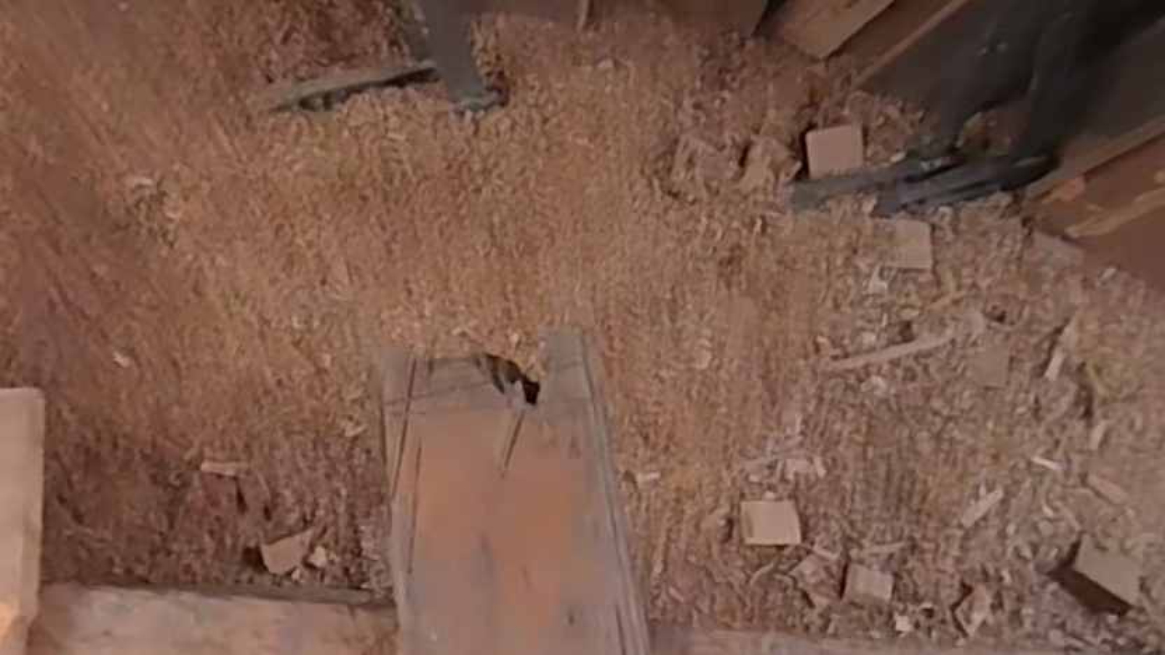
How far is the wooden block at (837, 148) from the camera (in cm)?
91.9
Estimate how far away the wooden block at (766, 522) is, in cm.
83.3
